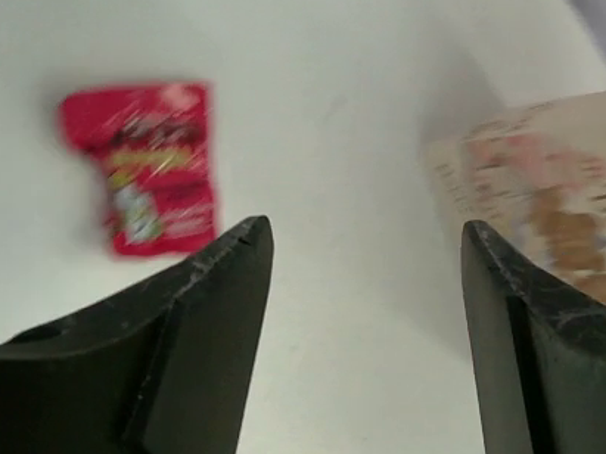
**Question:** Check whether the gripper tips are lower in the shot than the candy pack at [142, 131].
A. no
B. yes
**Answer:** B

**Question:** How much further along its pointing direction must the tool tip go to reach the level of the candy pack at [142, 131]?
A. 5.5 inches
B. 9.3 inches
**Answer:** A

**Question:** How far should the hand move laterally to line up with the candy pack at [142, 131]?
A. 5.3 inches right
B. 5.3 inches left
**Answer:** B

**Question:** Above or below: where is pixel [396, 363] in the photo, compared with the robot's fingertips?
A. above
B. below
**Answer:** B

